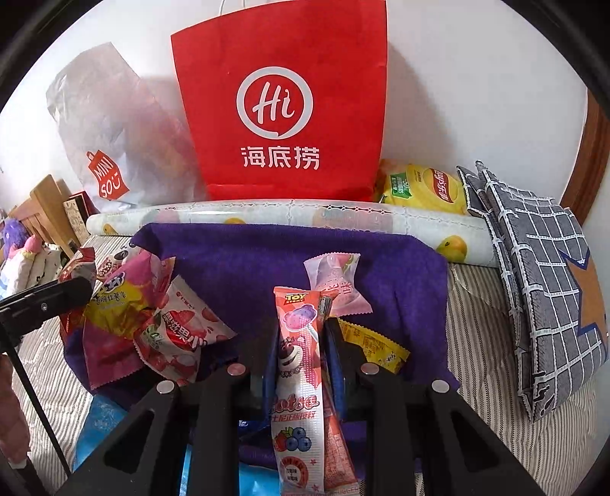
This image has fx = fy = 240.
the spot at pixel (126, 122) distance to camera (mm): 199
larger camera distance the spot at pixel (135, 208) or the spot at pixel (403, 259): spot at pixel (135, 208)
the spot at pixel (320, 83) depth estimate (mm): 174
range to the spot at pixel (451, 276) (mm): 232
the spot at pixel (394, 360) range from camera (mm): 152
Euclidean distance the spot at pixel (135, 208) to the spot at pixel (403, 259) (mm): 374
